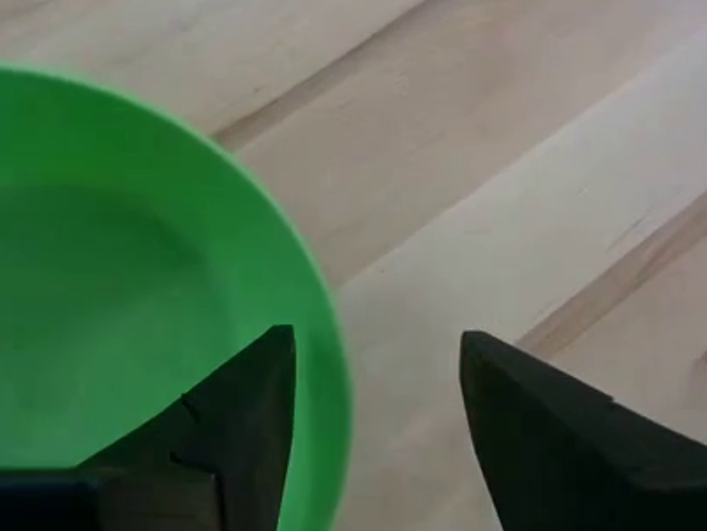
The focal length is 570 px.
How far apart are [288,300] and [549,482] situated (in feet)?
0.275

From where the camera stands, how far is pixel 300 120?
165 millimetres

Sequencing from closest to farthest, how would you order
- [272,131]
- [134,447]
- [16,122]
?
[134,447]
[16,122]
[272,131]

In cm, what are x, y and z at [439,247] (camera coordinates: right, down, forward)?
(2.7, -0.6, 18.2)

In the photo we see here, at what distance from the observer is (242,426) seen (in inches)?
2.68

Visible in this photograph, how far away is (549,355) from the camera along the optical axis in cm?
19.7

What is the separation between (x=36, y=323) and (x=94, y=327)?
0.55 inches

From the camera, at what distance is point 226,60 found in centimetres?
15.7

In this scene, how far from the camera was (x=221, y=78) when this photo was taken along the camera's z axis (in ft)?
0.513

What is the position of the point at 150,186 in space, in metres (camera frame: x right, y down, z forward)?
(-0.052, -0.020, 0.144)

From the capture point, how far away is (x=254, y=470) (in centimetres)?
7.3

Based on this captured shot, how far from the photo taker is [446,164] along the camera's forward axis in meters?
0.183

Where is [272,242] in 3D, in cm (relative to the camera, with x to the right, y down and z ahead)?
(-2.1, -0.6, 14.4)

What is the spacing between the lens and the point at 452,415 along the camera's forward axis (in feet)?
0.599

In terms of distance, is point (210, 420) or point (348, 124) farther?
point (348, 124)

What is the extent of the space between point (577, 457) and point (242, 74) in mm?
131

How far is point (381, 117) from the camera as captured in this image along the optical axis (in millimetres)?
175

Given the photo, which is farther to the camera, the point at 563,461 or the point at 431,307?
the point at 431,307

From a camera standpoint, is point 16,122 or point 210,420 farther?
point 16,122

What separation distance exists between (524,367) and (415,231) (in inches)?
3.67

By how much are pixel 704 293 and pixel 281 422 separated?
200mm

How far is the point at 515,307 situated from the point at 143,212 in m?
0.121

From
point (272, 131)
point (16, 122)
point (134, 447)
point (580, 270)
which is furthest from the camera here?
point (580, 270)
